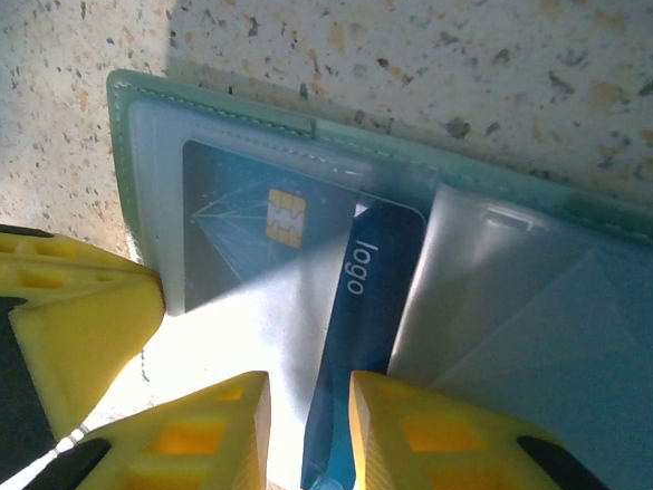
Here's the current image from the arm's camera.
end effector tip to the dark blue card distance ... 3.4 centimeters.
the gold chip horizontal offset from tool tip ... Left by 0.5 centimeters.
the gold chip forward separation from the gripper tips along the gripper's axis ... 1.2 centimeters.
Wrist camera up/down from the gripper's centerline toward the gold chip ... Up.
